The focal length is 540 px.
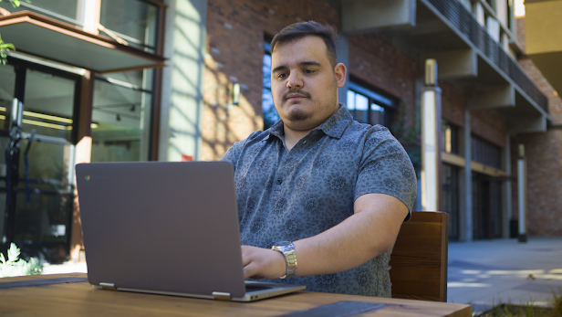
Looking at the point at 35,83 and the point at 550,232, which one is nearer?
the point at 35,83

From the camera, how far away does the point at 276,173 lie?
2045 mm

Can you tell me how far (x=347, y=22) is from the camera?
11.3 metres

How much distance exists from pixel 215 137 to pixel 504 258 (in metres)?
6.80

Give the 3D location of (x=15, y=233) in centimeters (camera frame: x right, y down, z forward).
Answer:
(-321, 91, 658)

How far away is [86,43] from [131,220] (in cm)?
523

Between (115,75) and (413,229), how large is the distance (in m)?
6.44

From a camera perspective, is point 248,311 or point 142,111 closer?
point 248,311

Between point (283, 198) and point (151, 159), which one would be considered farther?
point (151, 159)

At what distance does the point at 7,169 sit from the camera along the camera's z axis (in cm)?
650

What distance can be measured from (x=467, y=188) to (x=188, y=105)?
44.3 feet

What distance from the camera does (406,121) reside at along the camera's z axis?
12.7 meters

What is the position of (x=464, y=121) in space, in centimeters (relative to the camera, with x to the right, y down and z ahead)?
(647, -128, 1909)

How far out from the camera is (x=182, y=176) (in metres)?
1.20

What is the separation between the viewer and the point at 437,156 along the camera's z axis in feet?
19.0

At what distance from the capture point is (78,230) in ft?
23.6

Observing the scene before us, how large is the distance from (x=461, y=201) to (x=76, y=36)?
1581 centimetres

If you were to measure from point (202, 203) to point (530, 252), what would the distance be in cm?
1414

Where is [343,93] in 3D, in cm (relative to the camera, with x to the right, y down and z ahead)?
(127, -131, 1099)

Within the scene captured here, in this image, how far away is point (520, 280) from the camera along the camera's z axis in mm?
7215

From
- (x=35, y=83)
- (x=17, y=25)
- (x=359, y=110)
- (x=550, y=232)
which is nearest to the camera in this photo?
(x=17, y=25)

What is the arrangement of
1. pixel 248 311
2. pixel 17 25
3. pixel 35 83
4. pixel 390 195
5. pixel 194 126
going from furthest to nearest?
pixel 194 126 → pixel 35 83 → pixel 17 25 → pixel 390 195 → pixel 248 311

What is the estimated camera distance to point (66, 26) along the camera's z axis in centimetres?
565
